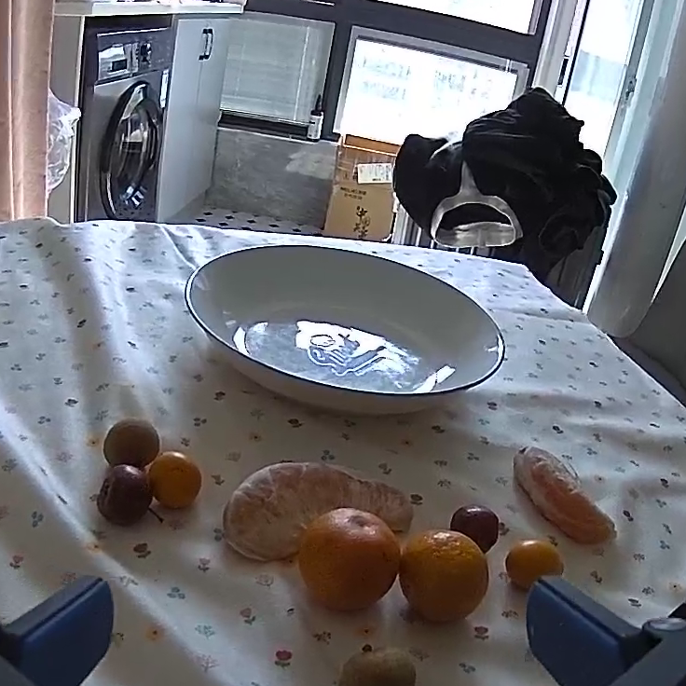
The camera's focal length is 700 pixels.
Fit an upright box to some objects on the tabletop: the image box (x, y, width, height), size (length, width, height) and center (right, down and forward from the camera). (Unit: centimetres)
small orange tomato: [147, 451, 56, 58], [2.2, 1.7, 2.0], [-7.7, 6.5, 31.0] cm

